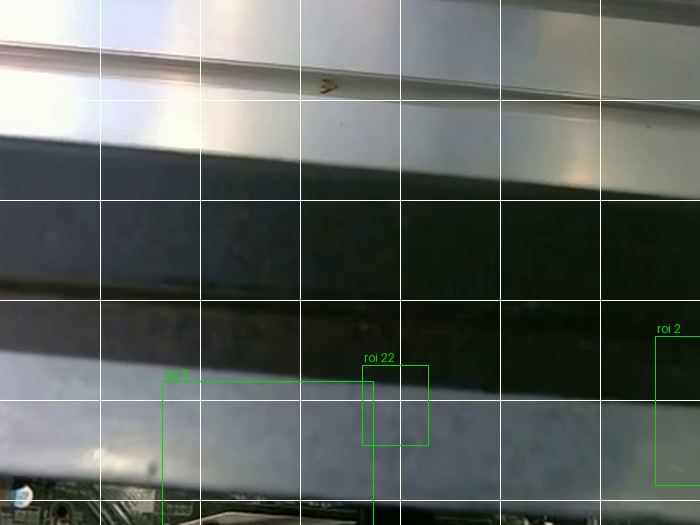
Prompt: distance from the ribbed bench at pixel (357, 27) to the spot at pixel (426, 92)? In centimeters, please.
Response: 3.3

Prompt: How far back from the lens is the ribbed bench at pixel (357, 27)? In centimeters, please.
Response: 22.0

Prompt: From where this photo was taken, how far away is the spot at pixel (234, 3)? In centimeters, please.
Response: 21.9

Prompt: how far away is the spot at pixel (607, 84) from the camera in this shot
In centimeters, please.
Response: 22.1

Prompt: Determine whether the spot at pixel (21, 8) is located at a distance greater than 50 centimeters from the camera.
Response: nope

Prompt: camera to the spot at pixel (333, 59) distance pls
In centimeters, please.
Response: 21.9

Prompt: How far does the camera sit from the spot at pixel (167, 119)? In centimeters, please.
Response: 21.4

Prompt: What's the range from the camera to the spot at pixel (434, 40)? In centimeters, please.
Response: 22.0

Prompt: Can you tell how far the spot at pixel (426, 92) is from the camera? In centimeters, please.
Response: 22.0

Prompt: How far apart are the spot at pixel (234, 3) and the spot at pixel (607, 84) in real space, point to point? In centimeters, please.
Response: 13.5

